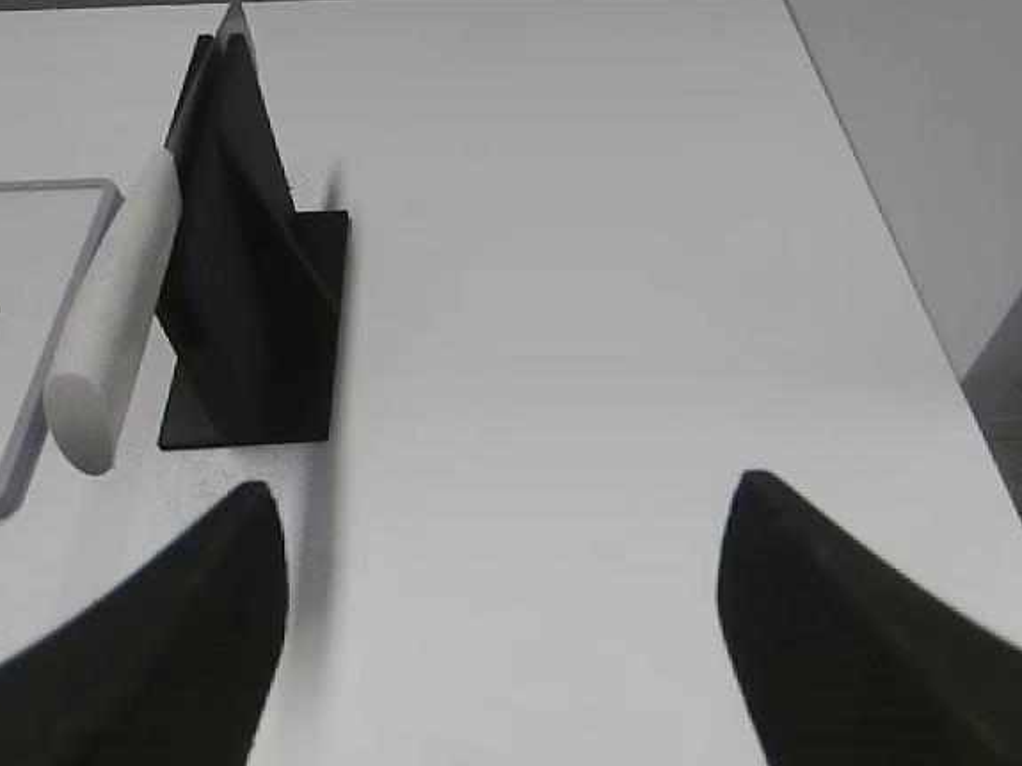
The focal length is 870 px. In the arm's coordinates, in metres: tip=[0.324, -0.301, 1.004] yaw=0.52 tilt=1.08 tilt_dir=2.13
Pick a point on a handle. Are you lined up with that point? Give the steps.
Handle: at (112, 327)
Where the gripper would land if lowered vertically: below the image
Offset right in the image ≈ -0.121 m
Offset up in the image ≈ 0.115 m
Image right, in the arm's axes = (cos(yaw), sin(yaw)) = (cos(0.52), sin(0.52)) = (0.868, 0.497)
Image up, in the arm's axes = (-sin(yaw), cos(yaw)) = (-0.497, 0.868)
Move = offset right × image right + offset up × image up = -0.121 × (0.868, 0.497) + 0.115 × (-0.497, 0.868) = (-0.162, 0.040) m
Target = tip + move = (0.324, -0.301) + (-0.162, 0.040) = (0.162, -0.261) m
Length of the move = √((-0.162)² + 0.040²) = 0.167 m
Lined up (within 0.02 m)? 0.167 ≥ 0.02, so no
